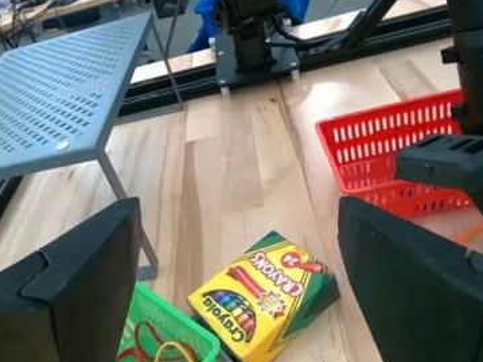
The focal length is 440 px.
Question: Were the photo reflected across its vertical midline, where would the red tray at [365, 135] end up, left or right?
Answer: Left

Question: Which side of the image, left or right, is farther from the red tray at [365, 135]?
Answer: Left

